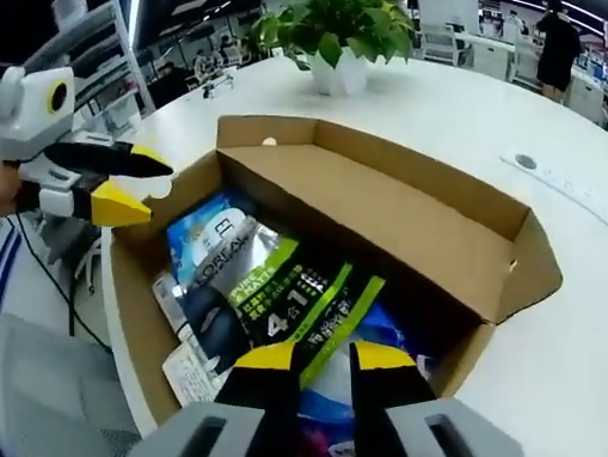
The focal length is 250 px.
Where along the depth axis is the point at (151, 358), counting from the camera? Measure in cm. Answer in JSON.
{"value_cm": 13.1}
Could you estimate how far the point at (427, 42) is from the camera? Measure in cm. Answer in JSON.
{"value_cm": 221.7}
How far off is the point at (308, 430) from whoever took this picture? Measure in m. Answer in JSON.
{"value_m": 0.109}
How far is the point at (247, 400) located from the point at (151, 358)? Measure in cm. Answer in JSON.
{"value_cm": 11.6}
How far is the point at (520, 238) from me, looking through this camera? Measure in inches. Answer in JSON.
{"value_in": 6.1}
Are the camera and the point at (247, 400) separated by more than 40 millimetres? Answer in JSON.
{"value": true}
